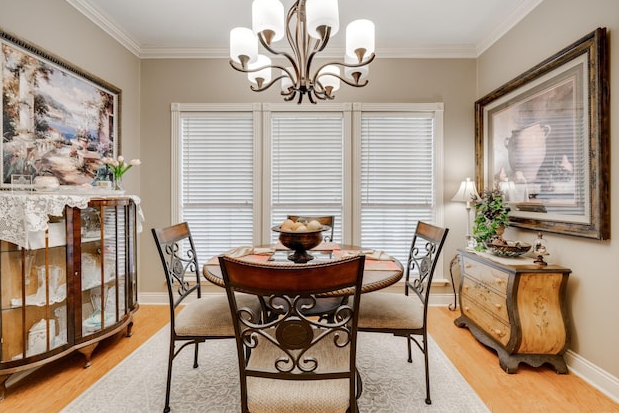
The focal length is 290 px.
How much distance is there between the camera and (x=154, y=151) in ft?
10.8

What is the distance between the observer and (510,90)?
2.67 metres

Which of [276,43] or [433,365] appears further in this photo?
[276,43]

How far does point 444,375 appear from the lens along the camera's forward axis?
203cm

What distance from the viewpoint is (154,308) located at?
322 centimetres

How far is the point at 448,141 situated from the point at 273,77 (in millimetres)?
2063

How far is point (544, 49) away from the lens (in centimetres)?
235

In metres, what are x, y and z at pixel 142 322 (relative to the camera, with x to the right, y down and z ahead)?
(-1.63, 1.13, 2.87)

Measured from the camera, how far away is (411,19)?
108 inches

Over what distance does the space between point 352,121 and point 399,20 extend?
3.33 ft

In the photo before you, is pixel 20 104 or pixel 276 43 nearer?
pixel 20 104

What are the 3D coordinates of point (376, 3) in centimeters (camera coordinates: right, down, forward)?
(57, -173, 251)

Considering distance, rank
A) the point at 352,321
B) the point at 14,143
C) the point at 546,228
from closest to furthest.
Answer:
1. the point at 352,321
2. the point at 14,143
3. the point at 546,228

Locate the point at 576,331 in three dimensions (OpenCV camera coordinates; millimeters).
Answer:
(1856, 868, 2067)

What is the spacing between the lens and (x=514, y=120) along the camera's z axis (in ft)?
8.63

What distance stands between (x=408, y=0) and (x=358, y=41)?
1260 millimetres

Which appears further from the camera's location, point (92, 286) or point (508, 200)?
point (508, 200)

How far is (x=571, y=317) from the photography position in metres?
2.10

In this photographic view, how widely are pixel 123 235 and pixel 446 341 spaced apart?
2.83m

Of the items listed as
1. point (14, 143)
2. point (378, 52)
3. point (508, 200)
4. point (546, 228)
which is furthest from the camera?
point (378, 52)

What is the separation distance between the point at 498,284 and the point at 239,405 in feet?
6.46

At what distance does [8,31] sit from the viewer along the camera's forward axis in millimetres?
1892

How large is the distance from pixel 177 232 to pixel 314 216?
154 cm
